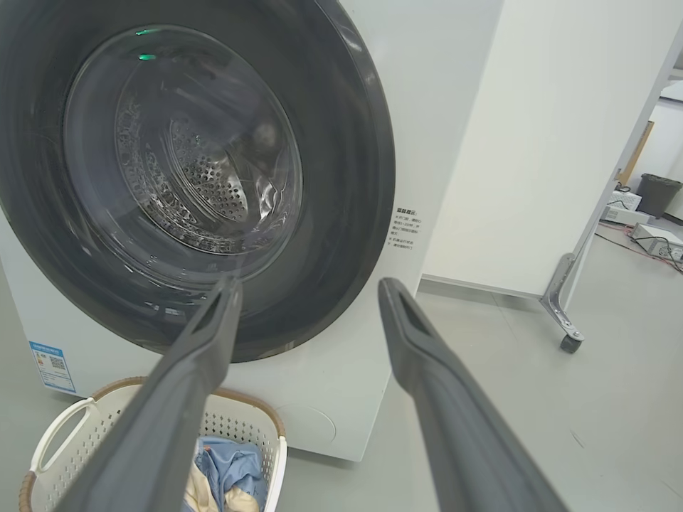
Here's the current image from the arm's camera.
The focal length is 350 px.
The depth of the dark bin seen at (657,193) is 272.8 cm.
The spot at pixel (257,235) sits 41.9 cm from the camera.
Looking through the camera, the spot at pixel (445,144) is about 34.7 cm away.
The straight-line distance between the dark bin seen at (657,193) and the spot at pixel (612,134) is 240.0 cm.
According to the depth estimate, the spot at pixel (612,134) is 93.5 cm from the camera.
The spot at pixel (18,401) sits 54.4 cm from the camera.
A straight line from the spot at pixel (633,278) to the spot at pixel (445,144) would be 172.7 cm long.
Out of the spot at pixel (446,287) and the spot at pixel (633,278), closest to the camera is the spot at pixel (446,287).
